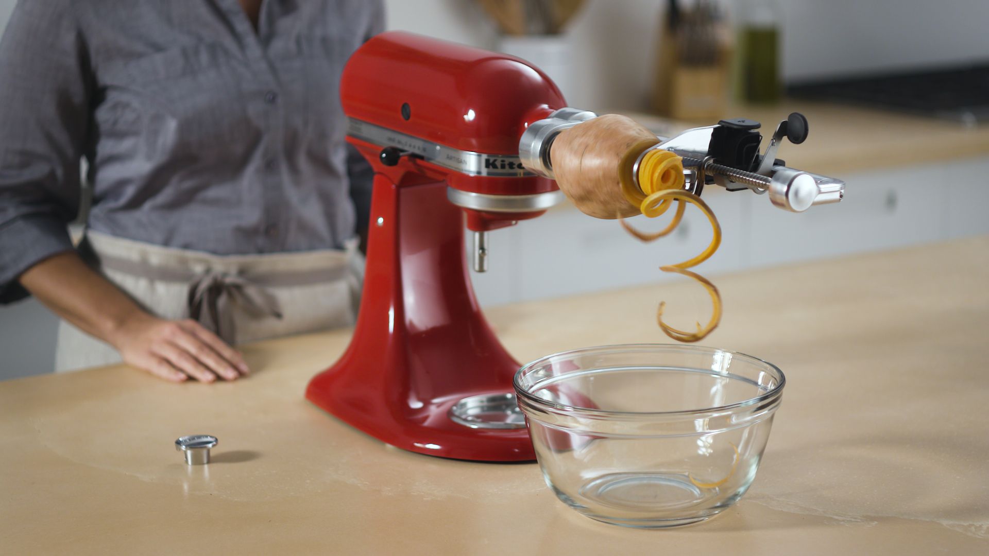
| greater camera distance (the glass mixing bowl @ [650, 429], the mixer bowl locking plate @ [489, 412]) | mixer bowl locking plate |
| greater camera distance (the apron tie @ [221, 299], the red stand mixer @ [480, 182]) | apron tie |
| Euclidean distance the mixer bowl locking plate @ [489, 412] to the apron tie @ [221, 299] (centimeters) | 51.4 |
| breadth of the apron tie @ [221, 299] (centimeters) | 10.1 |
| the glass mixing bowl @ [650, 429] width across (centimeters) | 17.6 |
